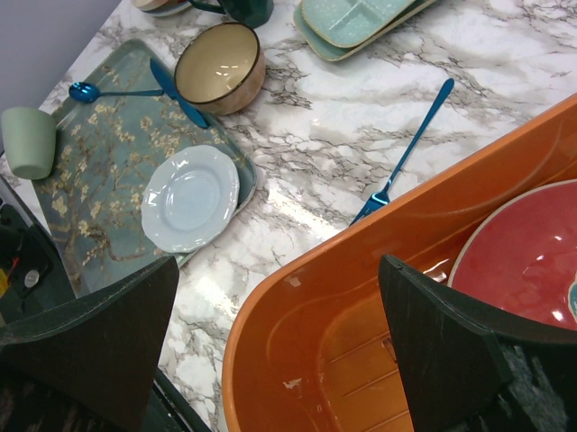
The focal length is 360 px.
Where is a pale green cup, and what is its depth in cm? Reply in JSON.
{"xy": [29, 130], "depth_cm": 58.5}
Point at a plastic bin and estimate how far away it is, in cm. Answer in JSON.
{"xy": [311, 366], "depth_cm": 31.6}
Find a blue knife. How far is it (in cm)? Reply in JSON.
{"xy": [163, 76], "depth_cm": 58.4}
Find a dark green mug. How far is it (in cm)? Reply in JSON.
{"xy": [251, 13], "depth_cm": 52.4}
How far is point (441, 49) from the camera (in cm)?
42.7
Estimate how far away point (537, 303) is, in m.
0.266
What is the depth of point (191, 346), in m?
0.419
